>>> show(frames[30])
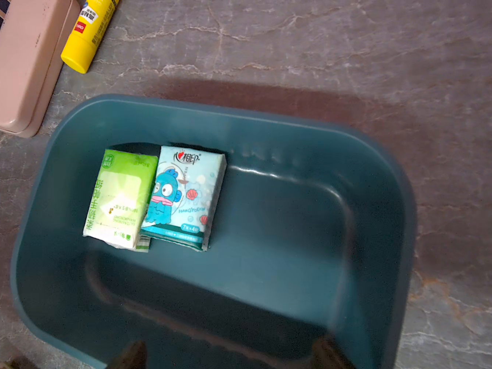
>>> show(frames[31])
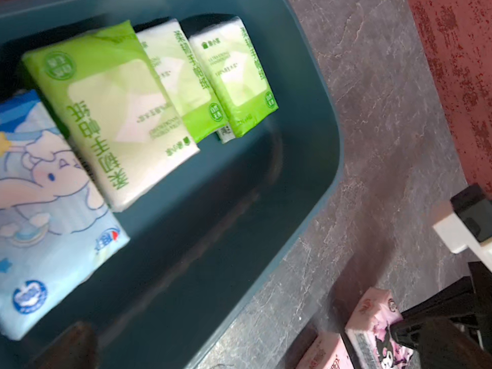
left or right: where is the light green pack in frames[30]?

Left

